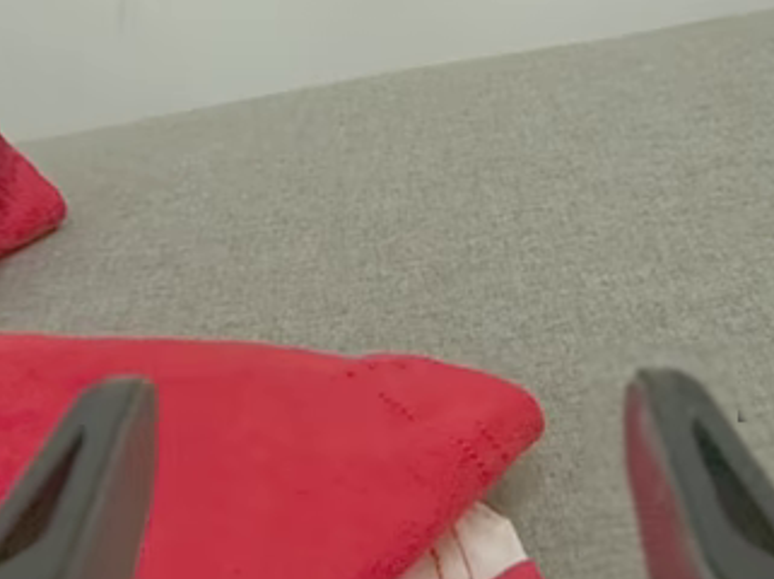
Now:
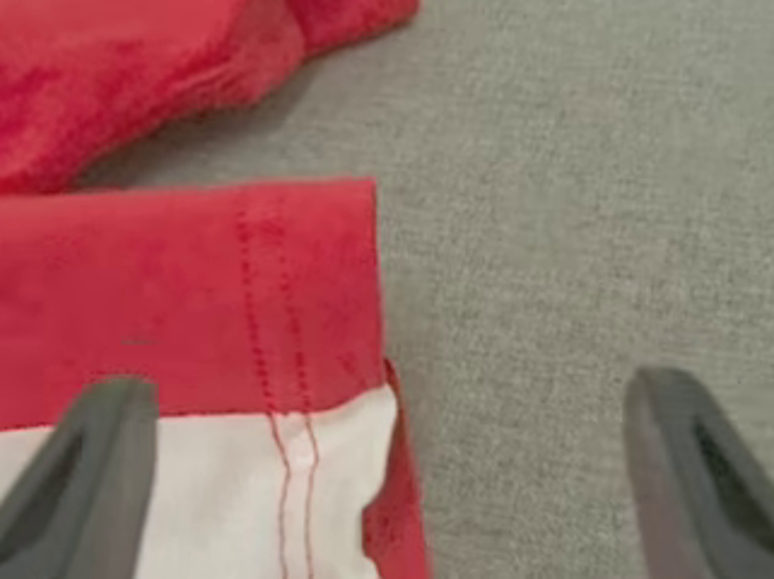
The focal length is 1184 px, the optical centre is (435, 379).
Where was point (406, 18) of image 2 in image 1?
[54, 223]
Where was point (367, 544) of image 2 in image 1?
out of view
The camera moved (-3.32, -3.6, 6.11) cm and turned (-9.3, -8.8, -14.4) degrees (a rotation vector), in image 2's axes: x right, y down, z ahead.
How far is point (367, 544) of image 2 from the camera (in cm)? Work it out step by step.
Match in image 1: out of view, so can't triangulate
Depth by eye ≈ 16.7 cm
